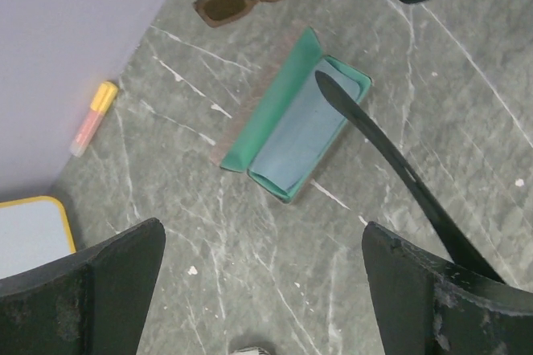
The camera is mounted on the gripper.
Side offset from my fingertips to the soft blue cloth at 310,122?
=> Roughly 4.3 cm to the right.
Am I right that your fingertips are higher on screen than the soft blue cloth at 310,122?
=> No.
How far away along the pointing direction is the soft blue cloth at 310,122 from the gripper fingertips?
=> 21.6 cm from the fingertips.
